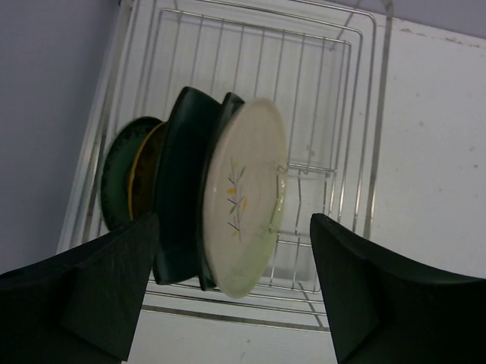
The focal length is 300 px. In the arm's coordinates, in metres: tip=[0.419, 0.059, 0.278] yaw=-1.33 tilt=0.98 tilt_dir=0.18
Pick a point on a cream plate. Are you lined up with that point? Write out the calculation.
Cream plate: pixel (244, 235)
Spot straight below the gripper: (227, 217)
Error right in the picture ≈ 0.016 m
Error up in the picture ≈ -0.017 m
Picture right, in the arm's axes = (cos(yaw), sin(yaw)) = (cos(-1.33), sin(-1.33)) = (0.238, -0.971)
Picture up, in the arm's axes = (-sin(yaw), cos(yaw)) = (0.971, 0.238)
Move = error right * picture right + error up * picture up = 0.016 * (0.238, -0.971) + (-0.017) * (0.971, 0.238) = (-0.013, -0.020) m
Target = tip + move = (0.419, 0.059) + (-0.013, -0.020) = (0.406, 0.039) m
Distance to move = sqrt((-0.013)^2 + (-0.020)^2) = 0.024 m
Lined up (within 0.02 m)? 0.024 >= 0.02, so no
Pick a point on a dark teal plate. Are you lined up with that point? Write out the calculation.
Dark teal plate: pixel (191, 123)
Spot straight below the gripper: (227, 217)
Error right in the picture ≈ -0.031 m
Error up in the picture ≈ 0.079 m
Picture right, in the arm's axes = (cos(yaw), sin(yaw)) = (cos(-1.33), sin(-1.33)) = (0.238, -0.971)
Picture up, in the arm's axes = (-sin(yaw), cos(yaw)) = (0.971, 0.238)
Move = error right * picture right + error up * picture up = -0.031 * (0.238, -0.971) + 0.079 * (0.971, 0.238) = (0.069, 0.049) m
Target = tip + move = (0.419, 0.059) + (0.069, 0.049) = (0.488, 0.108) m
Distance to move = sqrt(0.069^2 + 0.049^2) = 0.085 m
Lined up (within 0.02 m)? 0.085 >= 0.02, so no
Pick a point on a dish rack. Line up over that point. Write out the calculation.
Dish rack: pixel (311, 56)
Spot straight below the gripper: (227, 217)
Error right in the picture ≈ 0.130 m
Error up in the picture ≈ 0.240 m
Picture right, in the arm's axes = (cos(yaw), sin(yaw)) = (cos(-1.33), sin(-1.33)) = (0.238, -0.971)
Picture up, in the arm's axes = (-sin(yaw), cos(yaw)) = (0.971, 0.238)
Move = error right * picture right + error up * picture up = 0.130 * (0.238, -0.971) + 0.240 * (0.971, 0.238) = (0.264, -0.069) m
Target = tip + move = (0.419, 0.059) + (0.264, -0.069) = (0.683, -0.010) m
Distance to move = sqrt(0.264^2 + (-0.069)^2) = 0.273 m
Lined up before moving (within 0.02 m)? 0.273 >= 0.02, so no
